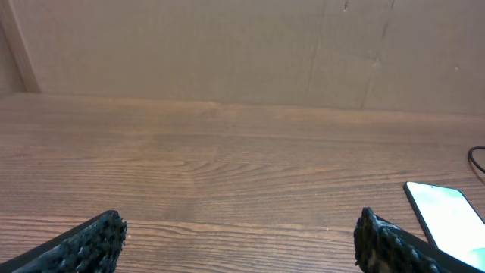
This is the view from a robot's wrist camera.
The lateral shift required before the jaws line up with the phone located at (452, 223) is 26 cm right.
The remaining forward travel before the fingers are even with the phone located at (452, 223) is 16 cm.
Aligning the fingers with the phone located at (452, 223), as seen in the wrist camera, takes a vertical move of 16 cm down.
